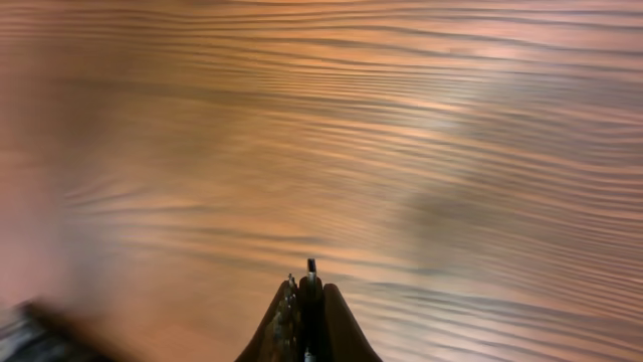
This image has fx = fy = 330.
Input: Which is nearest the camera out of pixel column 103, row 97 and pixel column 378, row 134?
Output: Pixel column 378, row 134.
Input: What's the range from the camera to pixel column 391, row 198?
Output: 19.6 centimetres.
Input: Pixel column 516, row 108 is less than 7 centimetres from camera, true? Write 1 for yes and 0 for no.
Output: 0
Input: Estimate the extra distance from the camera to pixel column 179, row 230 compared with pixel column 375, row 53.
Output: 10.0 centimetres.
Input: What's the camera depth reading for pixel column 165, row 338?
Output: 32.4 centimetres.
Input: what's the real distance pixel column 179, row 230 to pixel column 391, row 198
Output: 19.3 centimetres.
